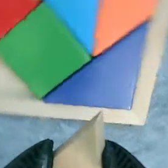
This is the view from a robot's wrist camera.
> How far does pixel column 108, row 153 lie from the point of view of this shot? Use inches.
roughly 4.5 in
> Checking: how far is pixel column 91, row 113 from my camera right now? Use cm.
roughly 15.2 cm
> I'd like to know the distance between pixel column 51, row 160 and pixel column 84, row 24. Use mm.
roughly 63 mm
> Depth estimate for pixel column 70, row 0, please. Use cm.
roughly 12.6 cm
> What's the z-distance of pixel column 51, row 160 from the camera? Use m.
roughly 0.114 m
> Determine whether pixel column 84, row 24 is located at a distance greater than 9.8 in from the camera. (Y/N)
N
